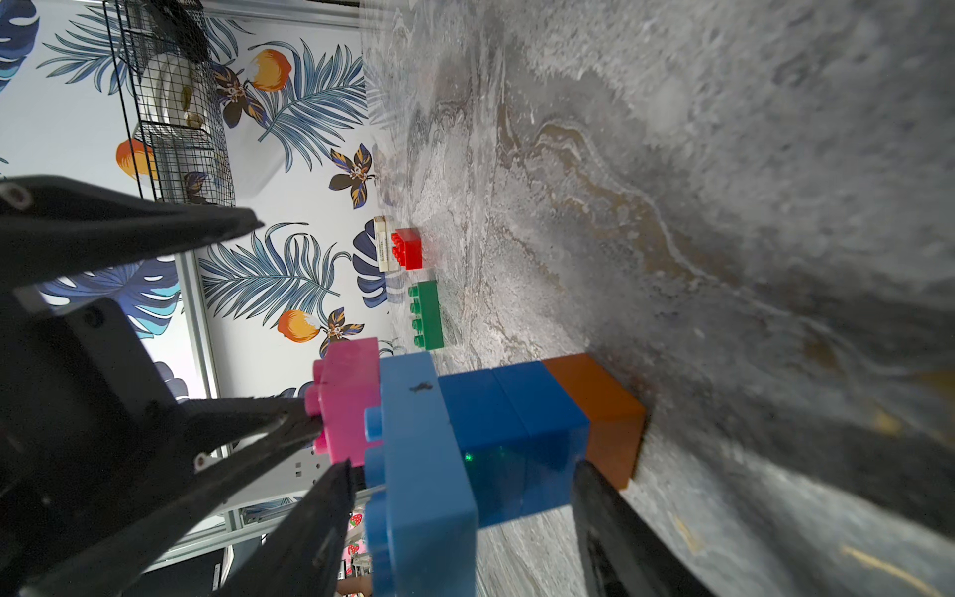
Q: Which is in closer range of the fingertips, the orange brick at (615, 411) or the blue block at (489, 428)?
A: The blue block
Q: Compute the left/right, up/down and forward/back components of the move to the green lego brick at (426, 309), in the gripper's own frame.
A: Left 38 mm, down 67 mm, forward 213 mm
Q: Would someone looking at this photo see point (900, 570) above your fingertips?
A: No
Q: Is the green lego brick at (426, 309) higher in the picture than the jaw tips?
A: Yes
